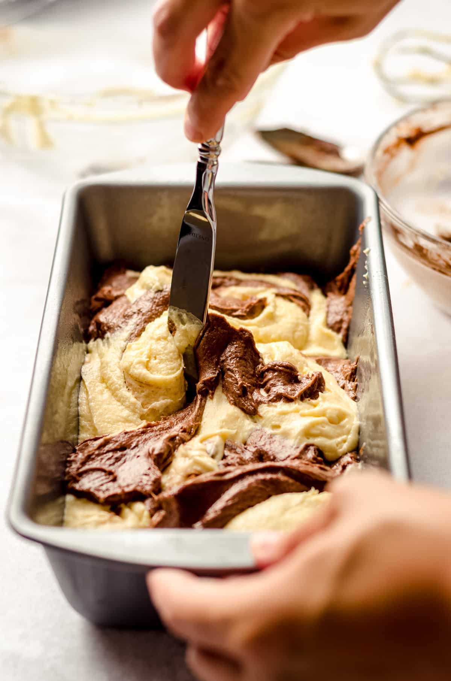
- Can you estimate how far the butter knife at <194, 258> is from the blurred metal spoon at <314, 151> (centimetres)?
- 18 centimetres
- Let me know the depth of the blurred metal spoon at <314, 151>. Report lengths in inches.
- 21 inches
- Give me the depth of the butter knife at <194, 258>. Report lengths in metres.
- 0.38 metres
